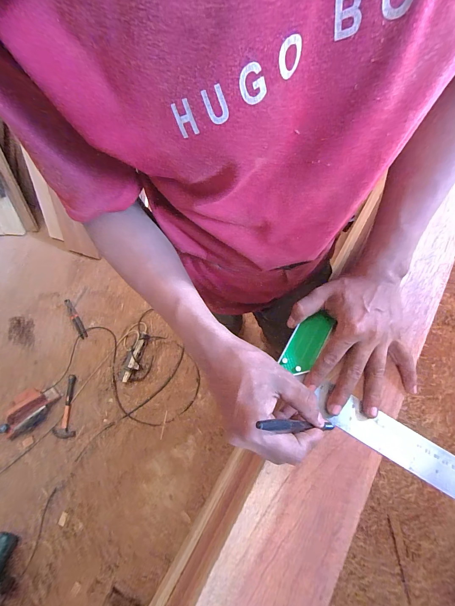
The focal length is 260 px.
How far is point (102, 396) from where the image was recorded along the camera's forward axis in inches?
49.00

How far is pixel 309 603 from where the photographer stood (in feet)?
0.82

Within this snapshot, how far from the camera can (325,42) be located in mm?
144

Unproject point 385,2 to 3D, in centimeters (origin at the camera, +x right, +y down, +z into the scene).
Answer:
(7.7, -14.6, 12.8)

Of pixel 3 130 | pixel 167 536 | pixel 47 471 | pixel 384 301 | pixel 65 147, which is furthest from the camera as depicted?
pixel 3 130

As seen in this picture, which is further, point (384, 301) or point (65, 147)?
point (384, 301)

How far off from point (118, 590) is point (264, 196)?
1367 millimetres

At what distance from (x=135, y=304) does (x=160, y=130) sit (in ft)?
4.22

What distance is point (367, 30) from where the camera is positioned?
13.8 cm

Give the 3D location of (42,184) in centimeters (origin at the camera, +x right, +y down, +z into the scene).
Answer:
(-97.7, -62.6, 139.6)

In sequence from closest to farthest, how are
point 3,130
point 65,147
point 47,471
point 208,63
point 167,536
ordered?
point 208,63 < point 65,147 < point 167,536 < point 47,471 < point 3,130

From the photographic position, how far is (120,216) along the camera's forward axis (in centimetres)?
29.8

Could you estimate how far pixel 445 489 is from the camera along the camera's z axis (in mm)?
282

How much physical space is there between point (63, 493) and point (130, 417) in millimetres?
392

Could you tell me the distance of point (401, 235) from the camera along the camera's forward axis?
0.983ft

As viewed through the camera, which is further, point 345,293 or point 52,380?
point 52,380

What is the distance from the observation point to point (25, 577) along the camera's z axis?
3.261 feet

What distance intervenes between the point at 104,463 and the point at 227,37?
4.620ft

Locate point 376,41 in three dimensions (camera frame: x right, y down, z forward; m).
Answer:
(0.079, -0.139, 0.140)

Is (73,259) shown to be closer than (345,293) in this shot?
No

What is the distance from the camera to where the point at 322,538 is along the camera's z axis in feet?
0.88

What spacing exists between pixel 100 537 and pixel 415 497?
1.14 meters

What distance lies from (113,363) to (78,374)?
0.17 meters
